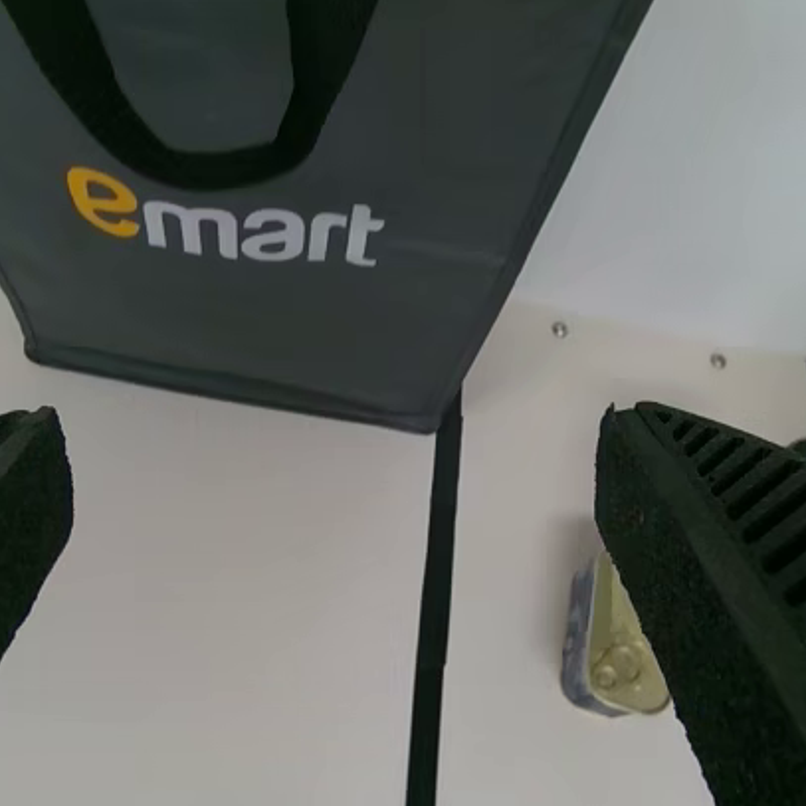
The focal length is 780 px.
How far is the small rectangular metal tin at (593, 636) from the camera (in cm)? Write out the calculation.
Physical span: about 8.6 cm
Endpoints: (572, 587), (626, 713)
Apparent span = sqrt((626 - 572)^2 + (713 - 587)^2) = 137 px
Distance = focal length * physical span / apparent span = 780 * 8.6 / 137 = 49.0 cm
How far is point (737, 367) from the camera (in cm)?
65.6
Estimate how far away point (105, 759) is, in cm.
43.2
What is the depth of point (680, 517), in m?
0.088
